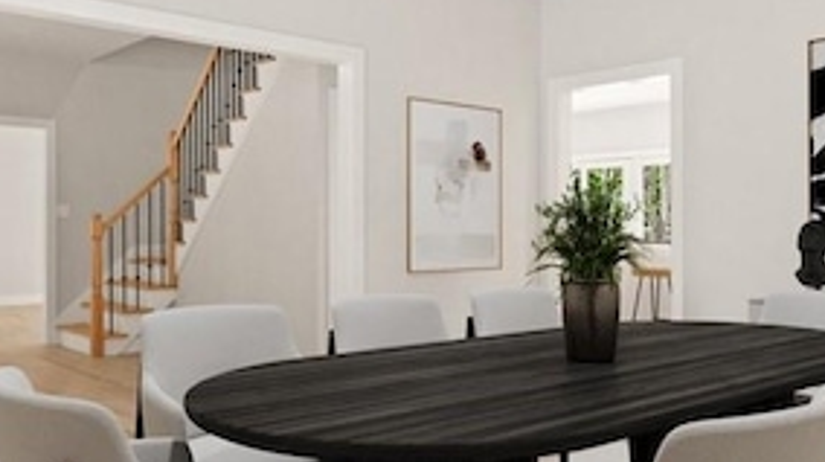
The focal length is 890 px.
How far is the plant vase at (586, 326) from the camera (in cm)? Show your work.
Edges: (590, 280), (590, 364)
True size ≈ 21.6 cm
Size in pixels = 364 - 280 = 84 px
Distance = focal length * true size / size in pixels = 890 * 21.6 / 84 = 228.9 cm
